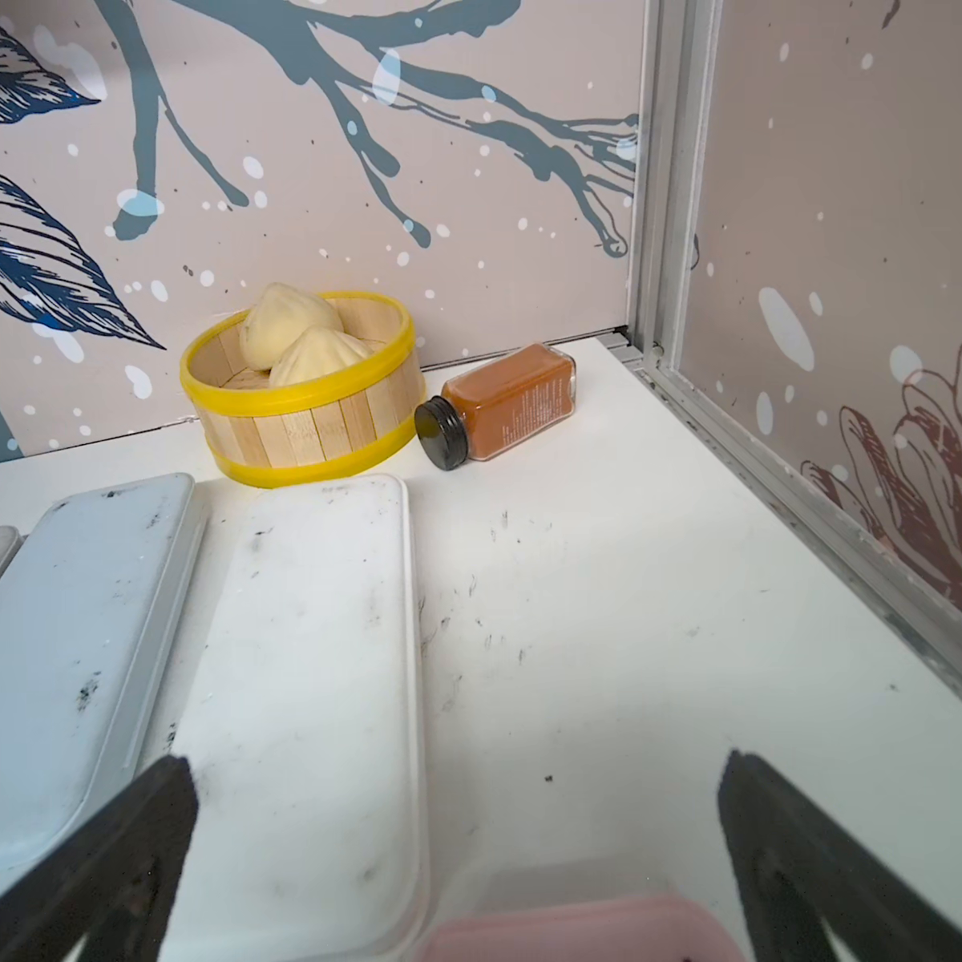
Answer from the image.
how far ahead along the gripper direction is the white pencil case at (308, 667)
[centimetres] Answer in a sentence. That'd be 9.5 cm.
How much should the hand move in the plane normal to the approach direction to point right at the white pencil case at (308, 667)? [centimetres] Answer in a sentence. Move the gripper 6.0 cm to the left and 6.9 cm down.
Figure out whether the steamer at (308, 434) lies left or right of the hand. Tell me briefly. Hmm, left.
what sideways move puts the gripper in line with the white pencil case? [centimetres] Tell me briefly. Close to 6.0 cm to the left.
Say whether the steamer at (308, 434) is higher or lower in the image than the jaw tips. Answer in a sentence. The steamer at (308, 434) is higher in the image.
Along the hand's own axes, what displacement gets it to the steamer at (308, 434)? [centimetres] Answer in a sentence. Using the gripper's own axes, the move from the fingertips to the steamer at (308, 434) is 9.6 cm to the left, 4.1 cm down and 24.7 cm forward.
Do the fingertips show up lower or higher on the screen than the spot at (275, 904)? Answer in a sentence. In the photo, the fingertips appear higher than the spot at (275, 904).
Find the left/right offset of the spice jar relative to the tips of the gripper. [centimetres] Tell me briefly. Around 2.7 cm to the right.
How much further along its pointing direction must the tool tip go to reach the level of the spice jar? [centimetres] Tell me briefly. 26.0 cm or so.
